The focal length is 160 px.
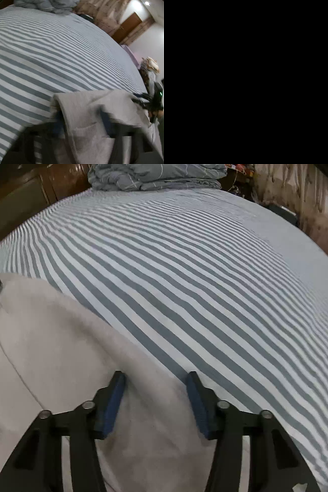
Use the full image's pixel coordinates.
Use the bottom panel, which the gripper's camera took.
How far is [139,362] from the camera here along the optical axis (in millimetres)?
124

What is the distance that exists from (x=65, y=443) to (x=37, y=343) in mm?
110

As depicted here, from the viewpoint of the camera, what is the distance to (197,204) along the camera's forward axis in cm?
35.4

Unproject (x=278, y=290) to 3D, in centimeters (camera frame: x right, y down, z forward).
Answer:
(17.6, -5.9, 18.5)

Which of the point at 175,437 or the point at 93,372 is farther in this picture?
the point at 93,372

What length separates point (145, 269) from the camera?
18.5cm

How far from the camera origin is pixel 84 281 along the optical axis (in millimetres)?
174

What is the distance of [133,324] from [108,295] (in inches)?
1.92

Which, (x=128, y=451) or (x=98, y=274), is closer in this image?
(x=128, y=451)

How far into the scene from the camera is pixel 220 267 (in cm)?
19.5

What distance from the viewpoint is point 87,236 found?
0.783 ft

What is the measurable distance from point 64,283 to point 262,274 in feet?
0.949

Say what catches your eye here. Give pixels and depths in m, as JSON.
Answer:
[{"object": "striped bed", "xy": [206, 277], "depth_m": 0.182}]

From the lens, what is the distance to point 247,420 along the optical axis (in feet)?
0.218

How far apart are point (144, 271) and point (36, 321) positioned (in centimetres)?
15.1

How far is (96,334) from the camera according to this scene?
13.6 cm

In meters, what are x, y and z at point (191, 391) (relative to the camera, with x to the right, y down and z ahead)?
(0.020, 0.046, 0.105)

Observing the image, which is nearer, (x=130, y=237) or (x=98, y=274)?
(x=98, y=274)
